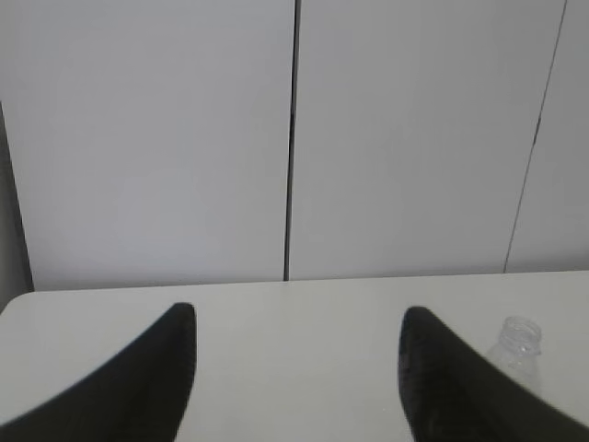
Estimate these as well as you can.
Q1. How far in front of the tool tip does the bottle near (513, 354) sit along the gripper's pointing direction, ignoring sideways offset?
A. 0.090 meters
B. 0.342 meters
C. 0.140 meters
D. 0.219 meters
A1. D. 0.219 meters

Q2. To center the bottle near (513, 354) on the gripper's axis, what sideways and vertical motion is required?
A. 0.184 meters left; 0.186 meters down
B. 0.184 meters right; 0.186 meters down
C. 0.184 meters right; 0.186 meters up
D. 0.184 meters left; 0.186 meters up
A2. B. 0.184 meters right; 0.186 meters down

